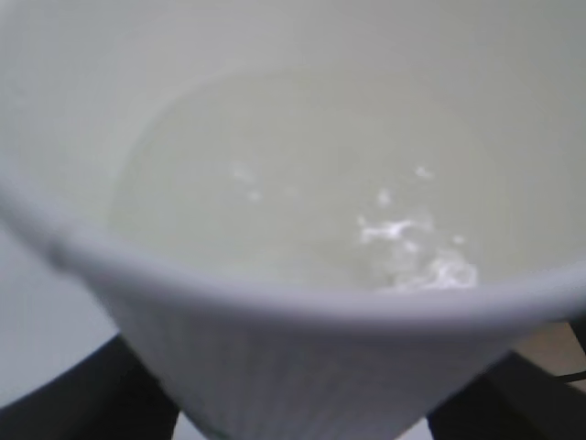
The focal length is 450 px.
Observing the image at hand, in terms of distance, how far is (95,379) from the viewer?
0.078 meters

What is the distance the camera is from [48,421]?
0.065 metres

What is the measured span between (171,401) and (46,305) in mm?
258

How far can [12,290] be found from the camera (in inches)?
12.52

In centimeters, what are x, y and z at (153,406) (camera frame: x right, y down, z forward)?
(-2.7, 4.0, 8.9)

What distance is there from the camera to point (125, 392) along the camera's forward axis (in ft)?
0.248

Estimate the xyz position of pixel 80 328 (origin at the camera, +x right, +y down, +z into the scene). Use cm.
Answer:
(-14.0, 8.1, 30.0)

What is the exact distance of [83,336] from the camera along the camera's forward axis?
295 mm

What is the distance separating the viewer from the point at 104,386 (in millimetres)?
76

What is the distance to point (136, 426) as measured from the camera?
3.15 inches

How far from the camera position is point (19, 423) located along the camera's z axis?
0.212 feet

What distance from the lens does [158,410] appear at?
92mm

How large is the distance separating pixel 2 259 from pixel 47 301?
57 millimetres

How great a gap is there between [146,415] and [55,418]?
22 millimetres

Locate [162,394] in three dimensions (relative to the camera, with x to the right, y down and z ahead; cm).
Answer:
(-2.7, 3.9, 9.3)
